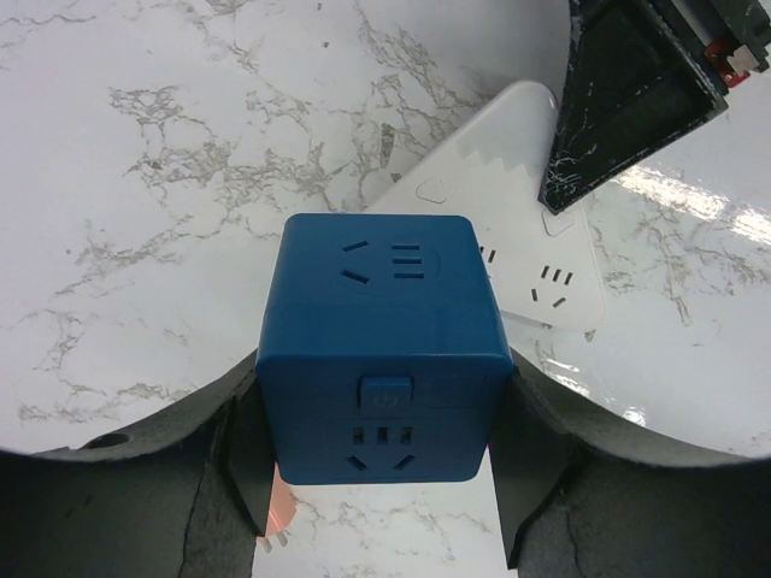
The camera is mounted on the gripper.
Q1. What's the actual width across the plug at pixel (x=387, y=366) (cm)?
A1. Probably around 5.6 centimetres.

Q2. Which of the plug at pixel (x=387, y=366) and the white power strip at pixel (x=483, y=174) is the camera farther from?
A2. The white power strip is the more distant one.

